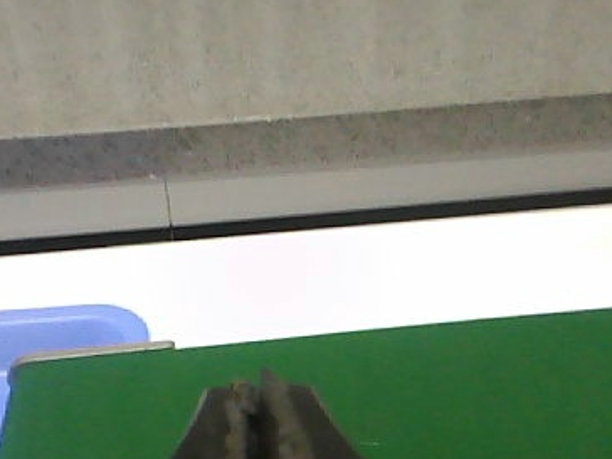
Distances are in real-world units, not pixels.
Between pixel (182, 222) and pixel (147, 436), the distance is 10.1in.
The front-to-back separation from pixel (147, 436) back to pixel (501, 37) is 11.1in.
The actual distance between pixel (570, 221) and pixel (106, 258) is close to 12.6in.
In this image, the depth of pixel (182, 222) is roughly 23.0in.
The photo places pixel (106, 258) at a depth of 22.2in.
Pixel (486, 76) is at a depth of 22.7in.
The distance between the lens and pixel (389, 422) is 13.8in.
The estimated depth of pixel (570, 221) from the camera is 22.7in.
